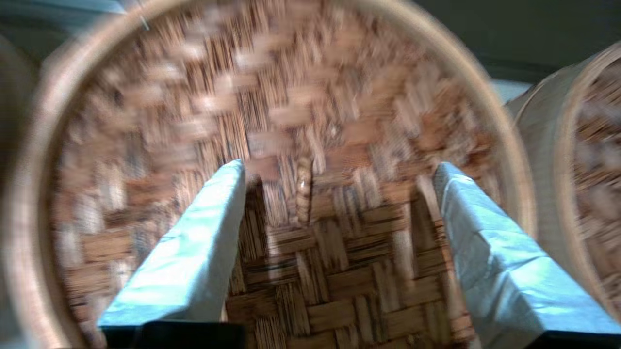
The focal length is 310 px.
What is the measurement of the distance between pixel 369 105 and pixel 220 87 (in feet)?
0.29

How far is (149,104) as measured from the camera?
174 mm

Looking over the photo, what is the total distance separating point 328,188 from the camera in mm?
176

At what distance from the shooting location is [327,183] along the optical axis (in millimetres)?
177

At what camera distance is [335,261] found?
0.558ft

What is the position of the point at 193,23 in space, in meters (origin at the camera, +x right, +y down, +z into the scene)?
(-0.070, -0.090, 0.183)

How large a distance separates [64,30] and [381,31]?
11.04 inches

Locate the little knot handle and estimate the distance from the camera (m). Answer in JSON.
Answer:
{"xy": [304, 186], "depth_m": 0.174}

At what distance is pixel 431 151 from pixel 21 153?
0.23 meters

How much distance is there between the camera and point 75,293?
0.16m

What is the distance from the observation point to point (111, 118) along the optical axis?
0.562ft

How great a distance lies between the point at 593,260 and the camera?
7.78 inches

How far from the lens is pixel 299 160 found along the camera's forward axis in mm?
176

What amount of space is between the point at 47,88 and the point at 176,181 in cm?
8.6

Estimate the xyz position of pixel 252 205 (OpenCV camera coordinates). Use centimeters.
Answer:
(-3.2, 1.6, 16.9)
